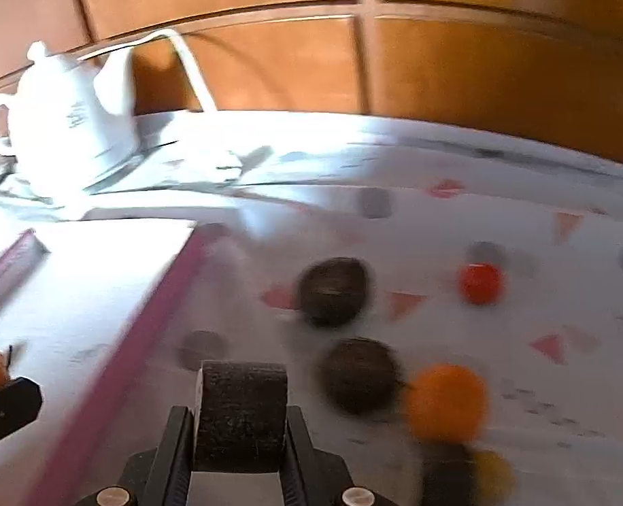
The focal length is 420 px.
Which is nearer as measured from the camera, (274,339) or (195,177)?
(274,339)

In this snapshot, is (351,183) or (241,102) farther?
(241,102)

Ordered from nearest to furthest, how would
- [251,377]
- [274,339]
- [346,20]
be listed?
1. [251,377]
2. [274,339]
3. [346,20]

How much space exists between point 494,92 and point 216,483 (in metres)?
0.439

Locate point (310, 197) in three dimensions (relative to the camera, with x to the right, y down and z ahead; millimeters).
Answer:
(0, -47, 354)

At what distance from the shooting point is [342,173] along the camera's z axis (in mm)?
400

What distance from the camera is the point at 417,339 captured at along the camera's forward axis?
9.53 inches

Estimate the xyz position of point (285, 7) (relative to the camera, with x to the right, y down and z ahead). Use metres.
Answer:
(-0.017, -0.279, 0.415)

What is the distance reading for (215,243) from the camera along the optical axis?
31.5 centimetres

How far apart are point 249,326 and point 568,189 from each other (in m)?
0.341

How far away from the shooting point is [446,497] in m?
0.138

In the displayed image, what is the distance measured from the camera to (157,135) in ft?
1.674

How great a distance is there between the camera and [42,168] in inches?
16.09

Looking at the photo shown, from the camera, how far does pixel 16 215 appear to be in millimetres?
415

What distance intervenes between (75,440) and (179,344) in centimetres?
8.9

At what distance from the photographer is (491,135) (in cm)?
41.5

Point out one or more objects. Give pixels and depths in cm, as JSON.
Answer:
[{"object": "tray", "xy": [121, 369], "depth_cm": 20.6}, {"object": "small red fruit", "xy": [479, 282], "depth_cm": 25.6}]

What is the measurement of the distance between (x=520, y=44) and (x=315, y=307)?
0.356m
